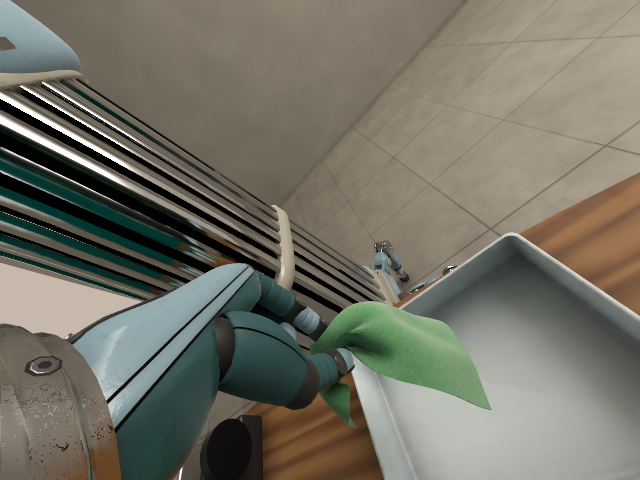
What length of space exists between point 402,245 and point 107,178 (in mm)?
1204

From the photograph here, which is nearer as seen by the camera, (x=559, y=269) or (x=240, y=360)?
(x=240, y=360)

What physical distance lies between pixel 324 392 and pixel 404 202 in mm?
1396

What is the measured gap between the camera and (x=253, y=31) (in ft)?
5.851

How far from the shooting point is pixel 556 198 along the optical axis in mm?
872

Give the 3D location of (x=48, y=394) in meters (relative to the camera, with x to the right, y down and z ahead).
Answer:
(-0.040, 0.023, 0.035)

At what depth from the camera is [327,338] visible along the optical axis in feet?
0.451

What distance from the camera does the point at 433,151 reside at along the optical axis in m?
1.425

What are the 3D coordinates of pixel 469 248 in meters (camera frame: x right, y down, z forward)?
(0.649, 0.037, 1.010)

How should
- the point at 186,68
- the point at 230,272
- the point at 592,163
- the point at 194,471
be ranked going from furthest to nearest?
the point at 186,68 > the point at 592,163 > the point at 194,471 > the point at 230,272

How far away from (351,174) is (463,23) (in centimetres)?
144.4

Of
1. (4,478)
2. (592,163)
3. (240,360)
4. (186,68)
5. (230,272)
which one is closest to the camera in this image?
(4,478)

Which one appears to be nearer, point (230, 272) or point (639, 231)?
point (230, 272)

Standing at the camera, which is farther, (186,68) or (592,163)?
(186,68)

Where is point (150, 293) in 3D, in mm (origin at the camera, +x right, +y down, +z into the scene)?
(-307, 97, 422)

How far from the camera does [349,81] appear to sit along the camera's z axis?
2125 millimetres

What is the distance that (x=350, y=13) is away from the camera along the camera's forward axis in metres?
1.842

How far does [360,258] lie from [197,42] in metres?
2.011

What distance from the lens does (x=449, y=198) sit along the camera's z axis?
119.4 centimetres

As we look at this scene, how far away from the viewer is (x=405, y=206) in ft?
4.524

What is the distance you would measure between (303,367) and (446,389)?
0.280ft

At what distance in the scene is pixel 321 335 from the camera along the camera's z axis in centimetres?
13.9

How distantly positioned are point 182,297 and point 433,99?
2067mm
